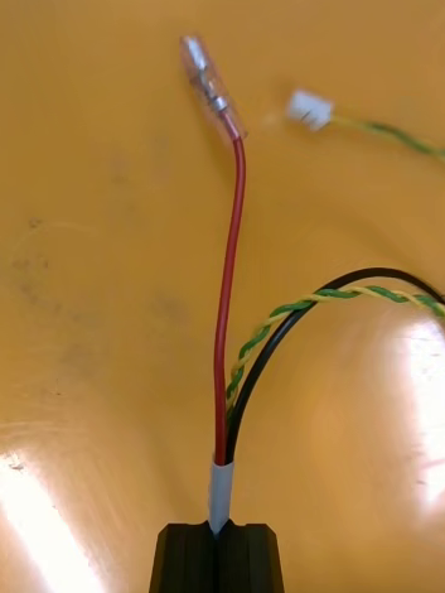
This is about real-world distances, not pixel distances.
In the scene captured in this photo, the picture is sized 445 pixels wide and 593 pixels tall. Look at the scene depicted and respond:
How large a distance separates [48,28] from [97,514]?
125 mm

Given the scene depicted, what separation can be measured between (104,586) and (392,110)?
0.501 ft

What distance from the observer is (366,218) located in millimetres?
115

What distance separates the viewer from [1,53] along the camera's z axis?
108 mm

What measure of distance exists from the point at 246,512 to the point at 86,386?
57 mm

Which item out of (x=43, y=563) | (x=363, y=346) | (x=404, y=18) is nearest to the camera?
(x=404, y=18)

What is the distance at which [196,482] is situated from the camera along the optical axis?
0.137 metres

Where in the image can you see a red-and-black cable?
(231,273)

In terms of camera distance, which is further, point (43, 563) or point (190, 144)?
point (43, 563)

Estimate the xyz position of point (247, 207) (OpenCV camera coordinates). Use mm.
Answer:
(6, -21, 115)

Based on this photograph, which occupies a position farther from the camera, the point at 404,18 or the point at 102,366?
the point at 102,366

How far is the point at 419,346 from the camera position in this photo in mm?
123

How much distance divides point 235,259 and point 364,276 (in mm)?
31

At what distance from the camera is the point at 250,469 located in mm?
135

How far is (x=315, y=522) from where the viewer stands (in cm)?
13.9

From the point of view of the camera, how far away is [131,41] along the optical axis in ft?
0.349

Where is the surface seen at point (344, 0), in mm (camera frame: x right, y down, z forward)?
(25, -61, 103)

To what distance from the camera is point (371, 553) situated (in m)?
0.141
